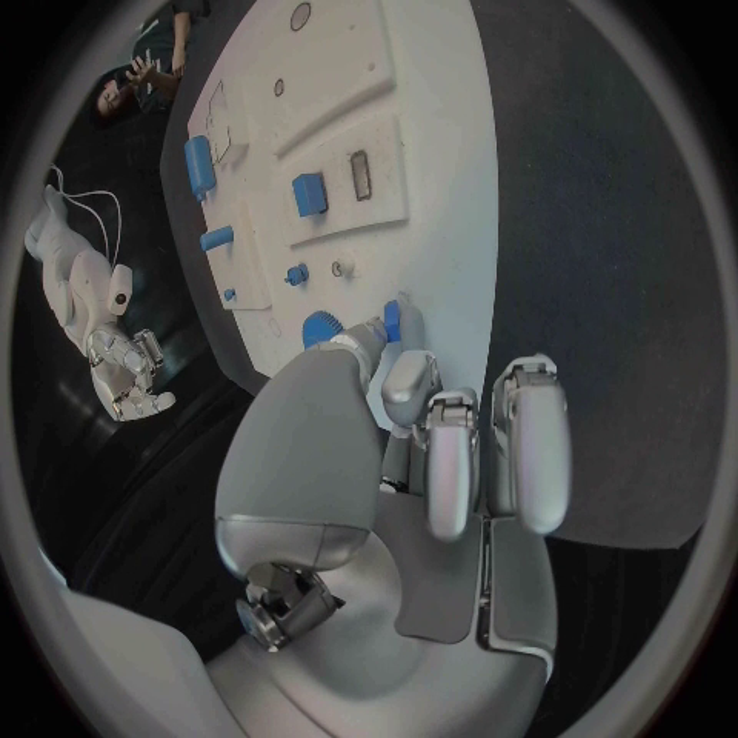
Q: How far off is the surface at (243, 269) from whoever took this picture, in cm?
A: 21.2
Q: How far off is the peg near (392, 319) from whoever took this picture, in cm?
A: 12.5
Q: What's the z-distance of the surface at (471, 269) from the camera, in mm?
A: 106
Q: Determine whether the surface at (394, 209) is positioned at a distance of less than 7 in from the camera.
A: yes
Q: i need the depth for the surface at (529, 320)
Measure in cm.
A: 10.1
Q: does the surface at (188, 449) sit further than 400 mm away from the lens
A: yes
